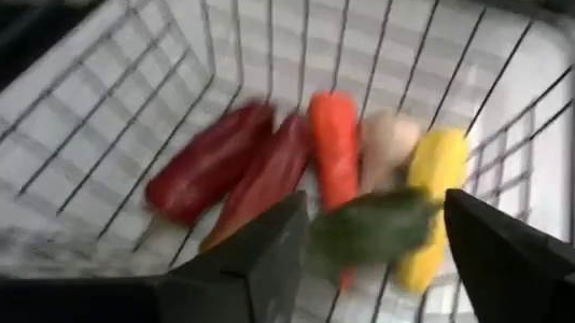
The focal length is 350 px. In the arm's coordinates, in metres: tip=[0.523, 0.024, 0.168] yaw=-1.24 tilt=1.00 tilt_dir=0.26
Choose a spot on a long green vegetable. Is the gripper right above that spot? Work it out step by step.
Long green vegetable: at (366, 228)
Going straight down, the gripper lands at: (328, 314)
Error right in the image ≈ 0.013 m
Error up in the image ≈ 0.024 m
Image right, in the arm's axes = (cos(yaw), sin(yaw)) = (cos(-1.24), sin(-1.24)) = (0.325, -0.946)
Image up, in the arm's axes = (-sin(yaw), cos(yaw)) = (0.946, 0.325)
Move = error right * image right + error up * image up = 0.013 * (0.325, -0.946) + 0.024 * (0.946, 0.325) = (0.027, -0.004) m
New position = tip + move = (0.523, 0.024) + (0.027, -0.004) = (0.550, 0.020) m
Distance to move = sqrt(0.027^2 + (-0.004)^2) = 0.027 m
Lined up (within 0.02 m)? 0.027 >= 0.02, so no
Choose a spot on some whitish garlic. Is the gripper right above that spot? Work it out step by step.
Whitish garlic: at (386, 140)
Going straight down, the gripper lands at: (328, 314)
Error right in the image ≈ 0.036 m
Error up in the image ≈ 0.109 m
Image right, in the arm's axes = (cos(yaw), sin(yaw)) = (cos(-1.24), sin(-1.24)) = (0.325, -0.946)
Image up, in the arm's axes = (-sin(yaw), cos(yaw)) = (0.946, 0.325)
Move = error right * image right + error up * image up = 0.036 * (0.325, -0.946) + 0.109 * (0.946, 0.325) = (0.115, 0.001) m
New position = tip + move = (0.523, 0.024) + (0.115, 0.001) = (0.638, 0.025) m
Distance to move = sqrt(0.115^2 + 0.001^2) = 0.115 m
Lined up (within 0.02 m)? 0.115 >= 0.02, so no
